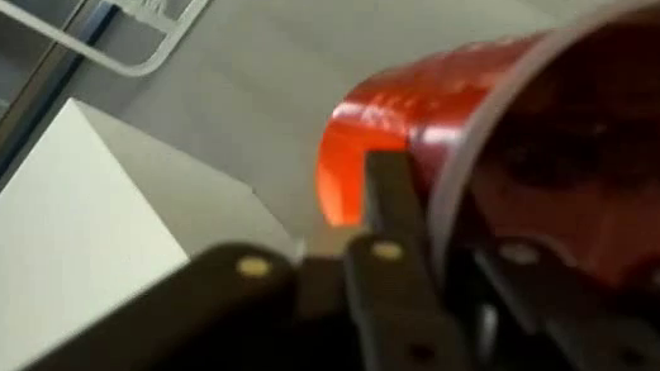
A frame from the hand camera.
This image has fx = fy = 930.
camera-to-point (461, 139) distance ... 15 cm.
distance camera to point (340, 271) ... 13 cm.
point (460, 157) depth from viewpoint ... 15 cm.
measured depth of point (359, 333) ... 11 cm.
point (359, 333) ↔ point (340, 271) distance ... 2 cm.
